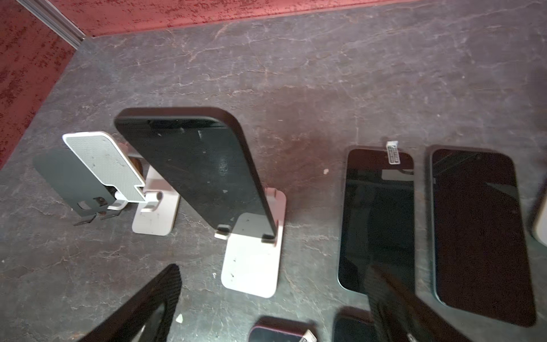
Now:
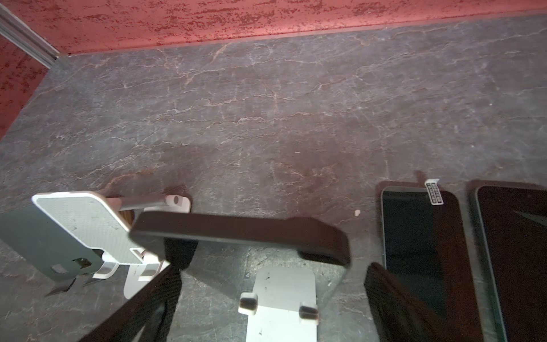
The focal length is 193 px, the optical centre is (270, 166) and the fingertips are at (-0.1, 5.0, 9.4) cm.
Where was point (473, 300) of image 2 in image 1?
[411, 243]
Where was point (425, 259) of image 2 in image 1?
[376, 208]
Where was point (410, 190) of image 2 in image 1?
[372, 151]
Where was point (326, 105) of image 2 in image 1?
[311, 78]
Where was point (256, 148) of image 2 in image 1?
[245, 116]
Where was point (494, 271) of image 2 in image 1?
[435, 222]
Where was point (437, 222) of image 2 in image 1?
[391, 179]
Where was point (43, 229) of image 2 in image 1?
[71, 169]
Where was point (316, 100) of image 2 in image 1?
[302, 74]
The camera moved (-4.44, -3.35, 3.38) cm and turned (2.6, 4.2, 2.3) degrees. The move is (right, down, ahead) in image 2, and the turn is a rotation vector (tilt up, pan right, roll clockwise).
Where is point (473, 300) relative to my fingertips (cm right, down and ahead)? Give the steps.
Match in image 1: (411, 243)
Lens distortion: small
With the camera's turn undone = (411, 243) rotated by (-2.6, -4.2, -2.3) degrees = (396, 244)
Disparity in x = 396 - 473 = -77 px
Pixels from centre = 396 - 270 = 126 px
Depth = (focal length · move right - pixels from centre · move ahead) / disparity = (193 · (-4.44) - 126 · 3.38) / (-77) = (-856.92 - 425.88) / (-77) = -1282.8 / (-77) = 16.7 cm
Right of the camera ≈ 17.7 cm
Down from the camera ≈ 11.0 cm
Offset = (right, down, depth) - fingertips = (17.7, 11.0, 16.7) - (-0.1, 5.0, 9.4) = (17.8, 6.0, 7.3) cm
Is that point where the fingertips would close? no
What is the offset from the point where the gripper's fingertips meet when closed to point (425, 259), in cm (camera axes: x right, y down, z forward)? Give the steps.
Match in image 1: (376, 208)
Lens distortion: small
With the camera's turn undone = (376, 208) rotated by (-2.6, -4.2, -2.3) degrees = (361, 212)
Disparity in x = 361 - 425 = -64 px
Pixels from centre = 361 - 270 = 91 px
Depth = (focal length · move right - pixels from centre · move ahead) / disparity = (193 · (-4.44) - 91 · 3.38) / (-64) = (-856.92 - 307.58) / (-64) = -1164.5 / (-64) = 18.2 cm
Right of the camera ≈ 14.7 cm
Down from the camera ≈ 8.2 cm
Offset = (right, down, depth) - fingertips = (14.7, 8.2, 18.2) - (-0.1, 5.0, 9.4) = (14.8, 3.2, 8.8) cm
Is that point where the fingertips would close? no
